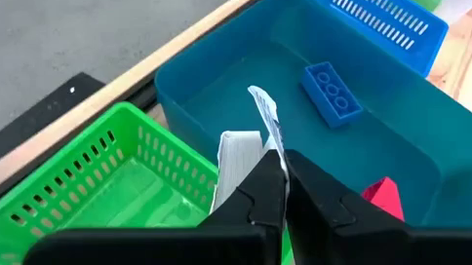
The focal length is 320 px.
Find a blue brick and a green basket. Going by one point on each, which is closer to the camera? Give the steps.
Blue brick: pixel (339, 109), depth ≈ 30.4 cm
Green basket: pixel (125, 178), depth ≈ 23.9 cm
Compare the depths: 23.9 < 30.4
Closer: green basket
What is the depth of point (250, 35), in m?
0.320
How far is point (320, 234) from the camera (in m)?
0.065
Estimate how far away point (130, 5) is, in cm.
147.4
